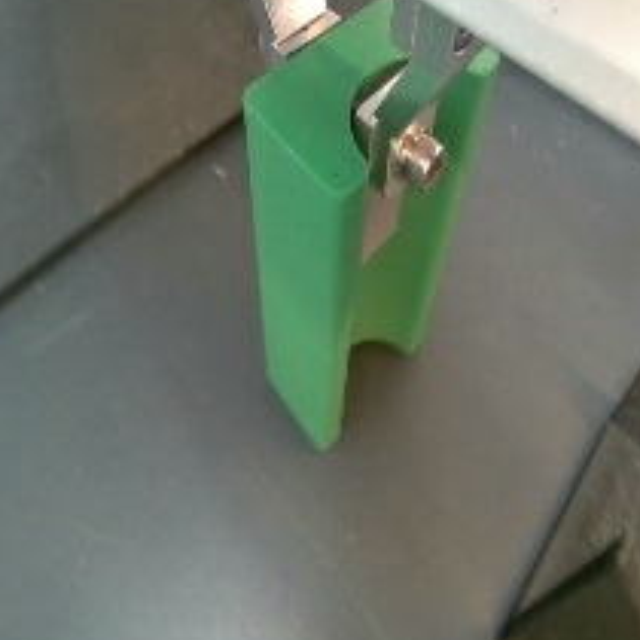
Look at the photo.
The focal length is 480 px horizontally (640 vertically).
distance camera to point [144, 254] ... 8.8 in
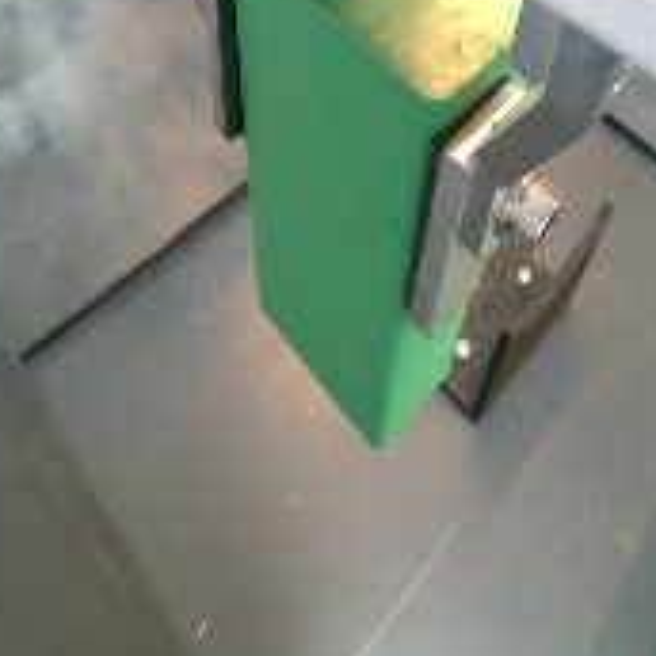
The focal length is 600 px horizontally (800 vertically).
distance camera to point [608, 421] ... 16.2 in
